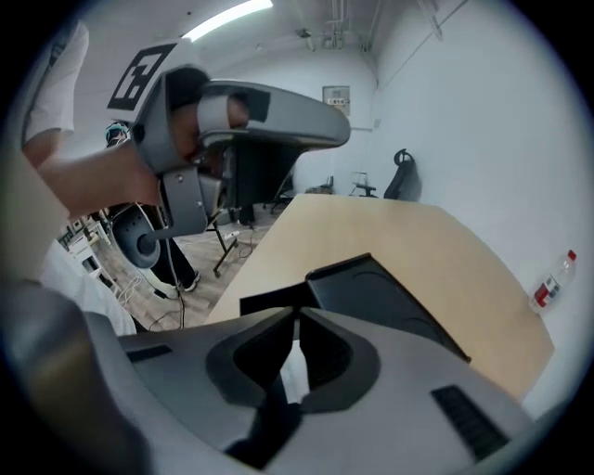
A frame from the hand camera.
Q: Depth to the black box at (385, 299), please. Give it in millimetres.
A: Around 200 millimetres
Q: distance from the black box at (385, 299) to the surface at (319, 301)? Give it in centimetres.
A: Around 11.2 centimetres
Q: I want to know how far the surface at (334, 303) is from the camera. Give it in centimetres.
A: Around 20.4 centimetres
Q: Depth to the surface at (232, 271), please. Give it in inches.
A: Around 54.8 inches
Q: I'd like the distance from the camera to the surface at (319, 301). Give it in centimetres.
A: Around 21.0 centimetres
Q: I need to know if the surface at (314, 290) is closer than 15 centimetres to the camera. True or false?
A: False
